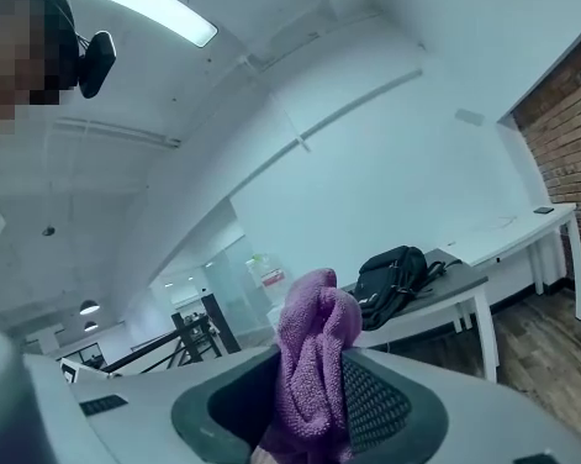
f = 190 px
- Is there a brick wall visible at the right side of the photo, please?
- Yes, there is.
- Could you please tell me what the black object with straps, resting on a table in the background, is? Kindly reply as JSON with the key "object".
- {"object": "backpack"}
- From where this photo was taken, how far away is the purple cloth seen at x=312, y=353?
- 0.09m
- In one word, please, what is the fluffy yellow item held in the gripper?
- Purple
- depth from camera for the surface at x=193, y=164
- 2.34m
